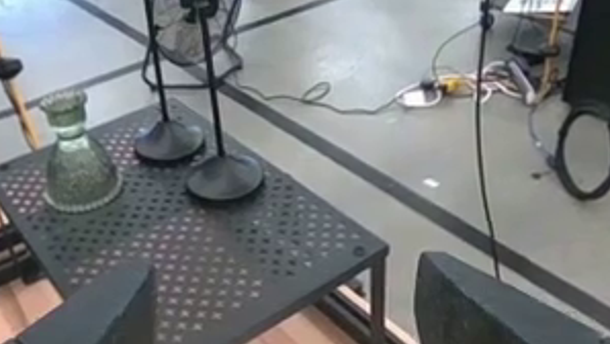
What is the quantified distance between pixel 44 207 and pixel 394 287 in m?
1.39

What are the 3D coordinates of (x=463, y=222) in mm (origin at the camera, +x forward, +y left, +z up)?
(2059, -468, -149)

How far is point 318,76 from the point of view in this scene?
289.1 cm

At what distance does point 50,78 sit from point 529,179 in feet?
6.72

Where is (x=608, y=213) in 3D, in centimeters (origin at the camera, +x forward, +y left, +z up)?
(206.6, -88.8, -12.3)

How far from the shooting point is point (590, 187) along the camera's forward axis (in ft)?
7.06

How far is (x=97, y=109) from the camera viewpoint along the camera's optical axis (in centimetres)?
266.9

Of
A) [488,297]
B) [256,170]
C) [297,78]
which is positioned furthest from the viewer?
[297,78]

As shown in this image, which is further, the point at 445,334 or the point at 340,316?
the point at 340,316

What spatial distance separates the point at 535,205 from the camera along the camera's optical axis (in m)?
2.11

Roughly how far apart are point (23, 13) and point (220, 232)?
357.9 cm

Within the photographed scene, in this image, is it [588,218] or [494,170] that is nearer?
[588,218]

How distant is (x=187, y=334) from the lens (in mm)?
439

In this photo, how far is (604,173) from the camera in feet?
7.22

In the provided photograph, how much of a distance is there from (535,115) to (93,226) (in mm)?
2269

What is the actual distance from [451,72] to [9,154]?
1.82 metres

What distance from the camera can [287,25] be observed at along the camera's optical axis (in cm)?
335.2

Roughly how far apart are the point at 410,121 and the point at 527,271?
2.771 feet

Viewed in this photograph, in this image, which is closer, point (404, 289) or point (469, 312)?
point (469, 312)

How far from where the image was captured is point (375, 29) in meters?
3.27

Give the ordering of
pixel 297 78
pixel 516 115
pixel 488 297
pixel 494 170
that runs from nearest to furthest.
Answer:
1. pixel 488 297
2. pixel 494 170
3. pixel 516 115
4. pixel 297 78

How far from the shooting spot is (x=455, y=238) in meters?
2.00

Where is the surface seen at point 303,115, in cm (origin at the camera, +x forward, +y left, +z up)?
(261.1, 1.2, 22.1)
